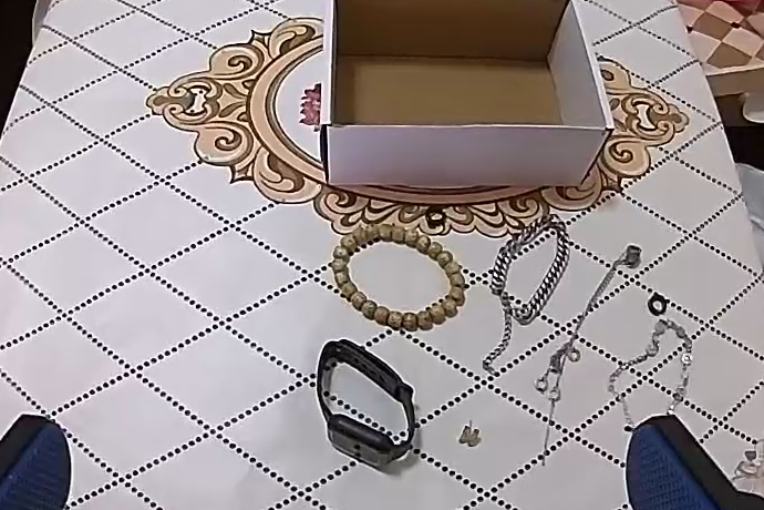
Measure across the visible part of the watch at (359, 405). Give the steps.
Physical size ≈ 5.5 cm
Edge pixels: (322, 415), (413, 393)
Apparent size = √((413 − 322)² + (415 − 393)²) = 94 px
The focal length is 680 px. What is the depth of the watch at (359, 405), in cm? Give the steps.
Depth = focal length × physical size ÷ apparent size = 680 × 5.5 ÷ 94 = 39.8 cm
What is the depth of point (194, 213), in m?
0.46
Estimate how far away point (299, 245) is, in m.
0.44
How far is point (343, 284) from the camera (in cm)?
42.7
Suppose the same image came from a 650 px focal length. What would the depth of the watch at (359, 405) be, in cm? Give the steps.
Depth = focal length × physical size ÷ apparent size = 650 × 5.5 ÷ 94 = 38.0 cm
